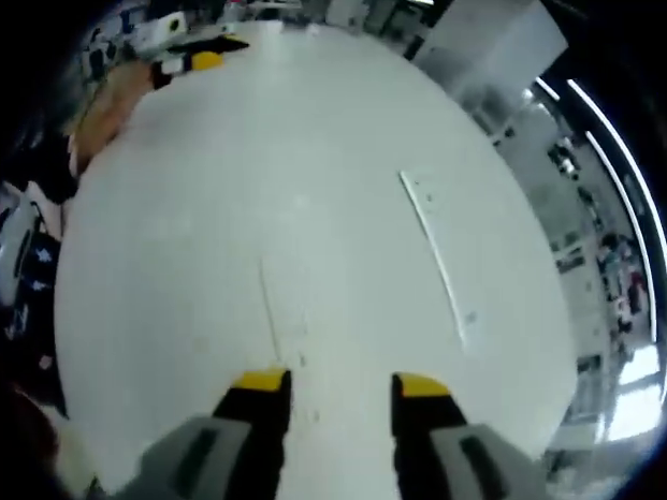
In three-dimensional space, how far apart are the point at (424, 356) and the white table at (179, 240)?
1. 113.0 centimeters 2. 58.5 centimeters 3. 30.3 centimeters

3

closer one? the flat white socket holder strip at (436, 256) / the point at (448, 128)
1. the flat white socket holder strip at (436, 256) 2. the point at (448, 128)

1

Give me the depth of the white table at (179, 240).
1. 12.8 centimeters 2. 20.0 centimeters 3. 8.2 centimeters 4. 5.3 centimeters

2

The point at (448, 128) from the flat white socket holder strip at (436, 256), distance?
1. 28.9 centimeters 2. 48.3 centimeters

2

